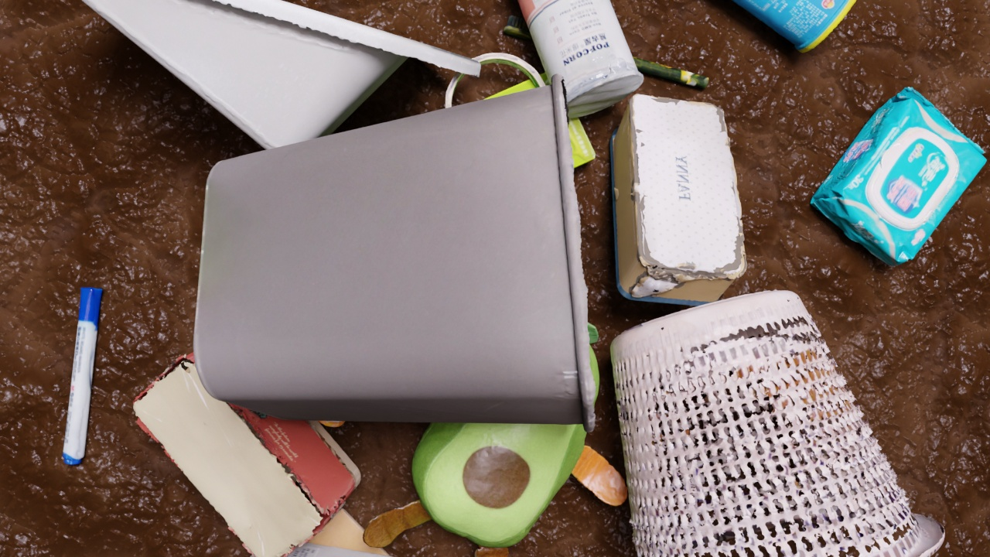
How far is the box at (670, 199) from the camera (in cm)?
56.9
